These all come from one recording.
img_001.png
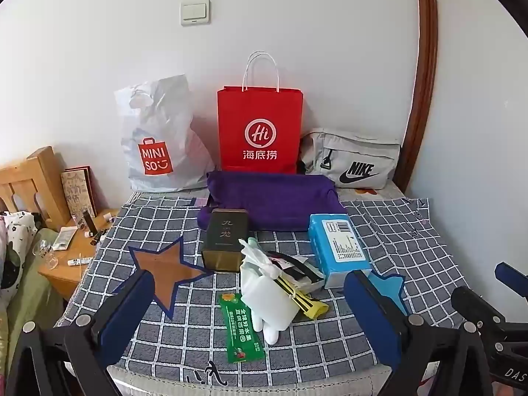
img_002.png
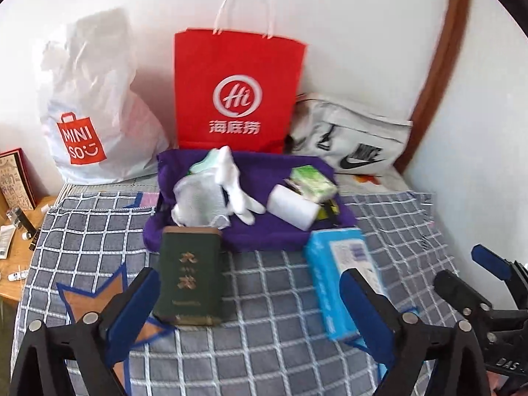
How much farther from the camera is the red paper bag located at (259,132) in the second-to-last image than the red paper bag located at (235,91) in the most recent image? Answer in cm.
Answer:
23.0
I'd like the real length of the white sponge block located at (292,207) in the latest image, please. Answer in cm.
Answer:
8.6
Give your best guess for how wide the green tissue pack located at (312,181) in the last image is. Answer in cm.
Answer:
8.6
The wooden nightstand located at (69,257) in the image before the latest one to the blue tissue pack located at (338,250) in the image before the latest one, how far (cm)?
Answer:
84.5
